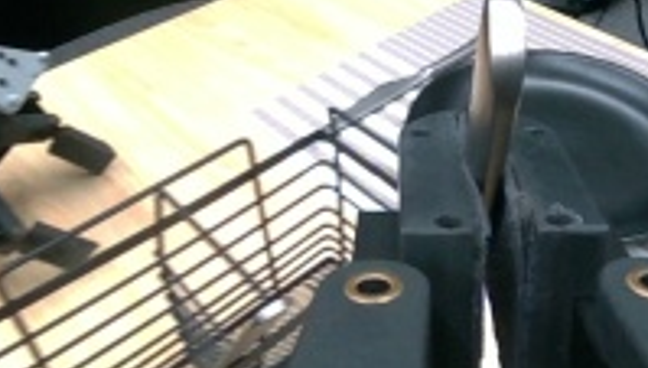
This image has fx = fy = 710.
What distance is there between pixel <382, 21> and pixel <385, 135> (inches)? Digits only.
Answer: 6.6
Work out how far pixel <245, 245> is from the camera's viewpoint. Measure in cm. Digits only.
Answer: 47.0
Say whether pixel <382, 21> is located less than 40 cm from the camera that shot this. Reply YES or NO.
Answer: NO.
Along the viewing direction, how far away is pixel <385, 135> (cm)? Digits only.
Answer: 53.5
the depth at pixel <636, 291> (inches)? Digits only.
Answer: 2.6
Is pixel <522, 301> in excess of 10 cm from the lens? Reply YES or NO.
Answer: NO.
